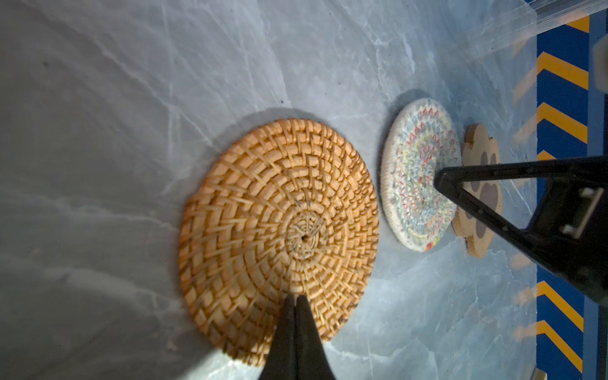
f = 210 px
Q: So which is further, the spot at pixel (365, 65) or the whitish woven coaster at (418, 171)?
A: whitish woven coaster at (418, 171)
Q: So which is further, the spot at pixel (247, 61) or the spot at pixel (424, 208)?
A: spot at pixel (424, 208)
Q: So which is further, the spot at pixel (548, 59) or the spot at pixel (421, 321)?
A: spot at pixel (548, 59)
